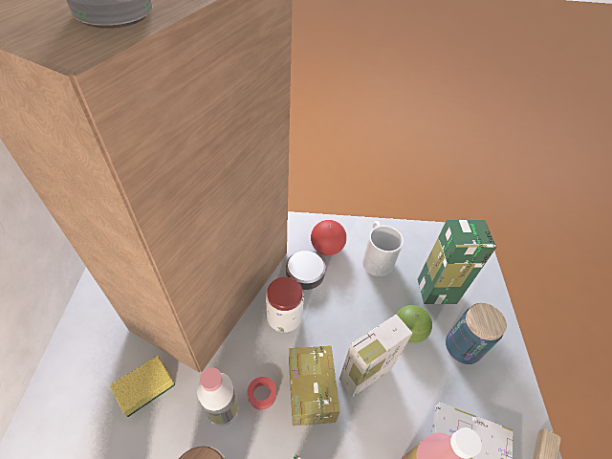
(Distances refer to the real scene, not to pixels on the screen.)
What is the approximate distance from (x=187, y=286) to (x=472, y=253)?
487 millimetres

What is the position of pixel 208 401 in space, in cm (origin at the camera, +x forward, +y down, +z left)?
(57.8, 25.1, 14.2)

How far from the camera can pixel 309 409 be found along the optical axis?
2.072 feet

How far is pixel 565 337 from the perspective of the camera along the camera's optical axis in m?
1.679

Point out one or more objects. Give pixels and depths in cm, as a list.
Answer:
- sponge [142,385]: 67.8 cm
- jar [284,304]: 70.8 cm
- bottle [217,397]: 57.7 cm

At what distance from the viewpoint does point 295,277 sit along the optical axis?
824 millimetres

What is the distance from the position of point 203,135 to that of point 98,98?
5.69 inches

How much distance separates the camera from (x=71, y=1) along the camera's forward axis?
0.313 m

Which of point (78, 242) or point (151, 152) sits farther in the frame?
point (78, 242)

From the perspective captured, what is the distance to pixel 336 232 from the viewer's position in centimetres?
85.9

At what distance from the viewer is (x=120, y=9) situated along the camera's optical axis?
1.038ft

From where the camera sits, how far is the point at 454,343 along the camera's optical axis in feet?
2.427

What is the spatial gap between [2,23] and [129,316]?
48.4 centimetres

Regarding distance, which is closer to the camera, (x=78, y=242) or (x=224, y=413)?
(x=78, y=242)

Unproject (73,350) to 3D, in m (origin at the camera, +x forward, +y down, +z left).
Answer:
(0.739, 0.226, 0.436)

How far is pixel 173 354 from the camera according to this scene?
28.40 inches

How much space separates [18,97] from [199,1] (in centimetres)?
17.9

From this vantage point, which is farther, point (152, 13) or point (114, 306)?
point (114, 306)
